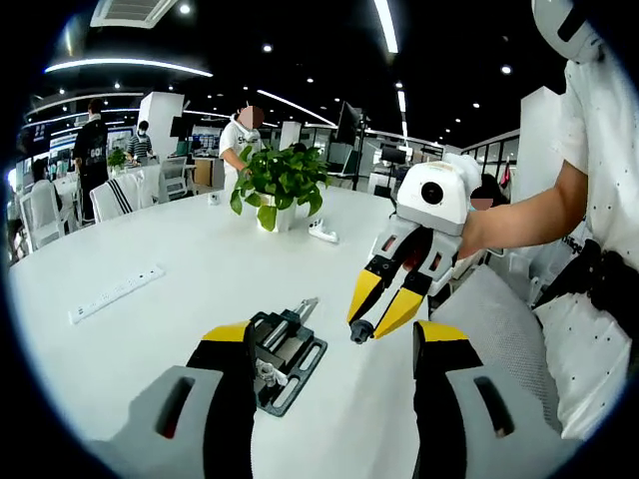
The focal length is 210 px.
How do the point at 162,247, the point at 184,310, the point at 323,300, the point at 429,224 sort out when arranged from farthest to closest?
the point at 162,247, the point at 323,300, the point at 184,310, the point at 429,224

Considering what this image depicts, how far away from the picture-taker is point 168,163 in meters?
2.151

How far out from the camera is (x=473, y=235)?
21.4cm

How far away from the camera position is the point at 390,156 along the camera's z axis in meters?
3.729

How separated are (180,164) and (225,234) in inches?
105.23

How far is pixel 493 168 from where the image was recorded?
3076 mm

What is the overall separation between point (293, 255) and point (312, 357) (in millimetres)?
334

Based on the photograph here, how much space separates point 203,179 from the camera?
162.10 inches

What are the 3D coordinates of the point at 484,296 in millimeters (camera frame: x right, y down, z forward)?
(268, 110, 276)

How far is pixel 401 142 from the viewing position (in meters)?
5.000

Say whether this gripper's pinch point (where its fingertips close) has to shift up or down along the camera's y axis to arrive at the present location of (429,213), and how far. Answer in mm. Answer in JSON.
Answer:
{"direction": "up", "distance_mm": 80}

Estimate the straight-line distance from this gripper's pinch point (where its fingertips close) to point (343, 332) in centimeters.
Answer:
25.1

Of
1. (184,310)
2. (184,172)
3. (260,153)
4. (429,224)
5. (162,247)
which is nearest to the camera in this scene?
(429,224)

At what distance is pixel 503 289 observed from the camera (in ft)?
0.809

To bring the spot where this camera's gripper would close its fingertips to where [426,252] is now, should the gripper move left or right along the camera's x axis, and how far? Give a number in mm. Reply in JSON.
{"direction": "right", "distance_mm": 98}

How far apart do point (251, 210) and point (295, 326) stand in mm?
732

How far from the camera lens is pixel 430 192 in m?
0.186

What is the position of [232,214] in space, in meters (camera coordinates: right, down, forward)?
(-0.414, -0.083, 0.823)

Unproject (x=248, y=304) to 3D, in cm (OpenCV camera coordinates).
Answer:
(-15.4, 13.6, 36.0)

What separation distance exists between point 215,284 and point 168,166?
2872mm

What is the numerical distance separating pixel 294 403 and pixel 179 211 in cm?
89.4

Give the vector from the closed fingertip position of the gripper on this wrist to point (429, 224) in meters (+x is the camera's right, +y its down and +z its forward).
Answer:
(0.105, -0.069, 0.091)

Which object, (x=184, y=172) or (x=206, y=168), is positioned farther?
(x=206, y=168)

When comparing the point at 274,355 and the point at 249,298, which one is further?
the point at 249,298

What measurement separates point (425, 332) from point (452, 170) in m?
0.164

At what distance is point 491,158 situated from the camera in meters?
3.175

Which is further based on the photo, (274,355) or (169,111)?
(169,111)
